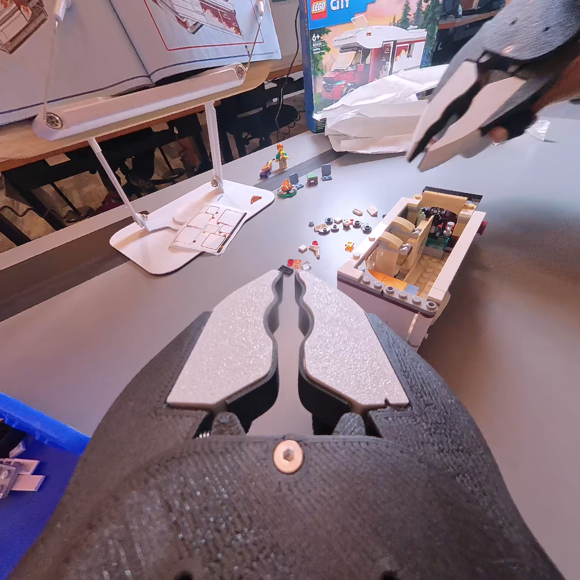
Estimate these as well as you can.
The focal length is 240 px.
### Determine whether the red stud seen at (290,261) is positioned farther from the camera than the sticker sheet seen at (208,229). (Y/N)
N

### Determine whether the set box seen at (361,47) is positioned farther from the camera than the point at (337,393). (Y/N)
Y

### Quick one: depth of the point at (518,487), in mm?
132 millimetres

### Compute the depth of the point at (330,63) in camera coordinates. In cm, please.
50.8 centimetres

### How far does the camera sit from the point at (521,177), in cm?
33.8 centimetres

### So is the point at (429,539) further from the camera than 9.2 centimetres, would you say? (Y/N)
N

